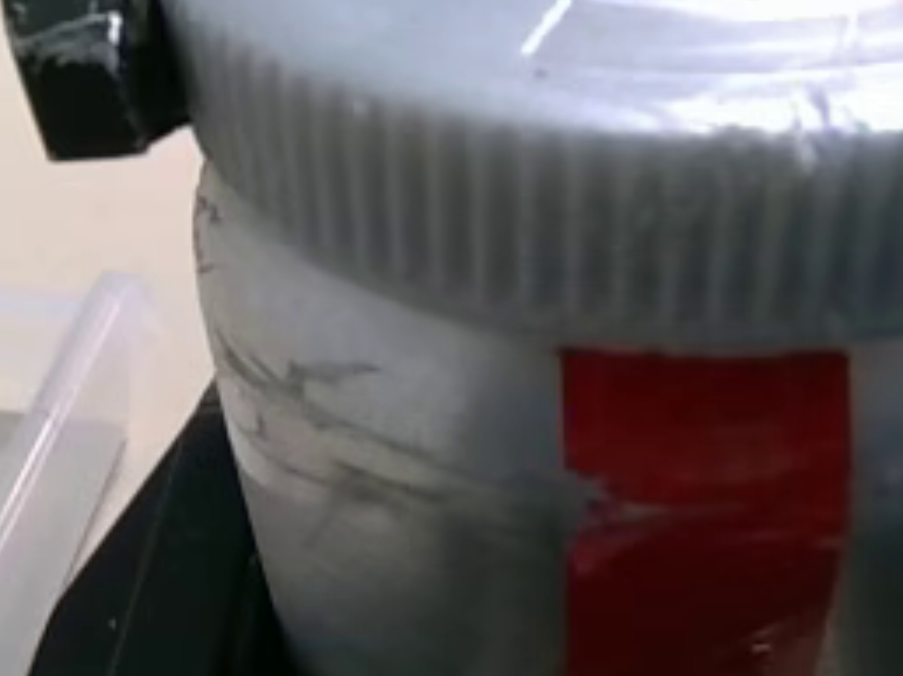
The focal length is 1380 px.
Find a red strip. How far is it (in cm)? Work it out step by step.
Pixel: (705, 555)
Edges: (568, 628), (820, 628)
Apparent size = 820 - 568 = 252 px
Actual size: about 1.3 cm
Depth = focal length * actual size / apparent size = 1380 * 1.3 / 252 = 7.1 cm
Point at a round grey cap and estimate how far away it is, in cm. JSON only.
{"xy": [673, 19], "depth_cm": 5.9}
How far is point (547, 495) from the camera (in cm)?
6.6
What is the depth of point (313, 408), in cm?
7.0
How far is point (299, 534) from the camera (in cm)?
7.8
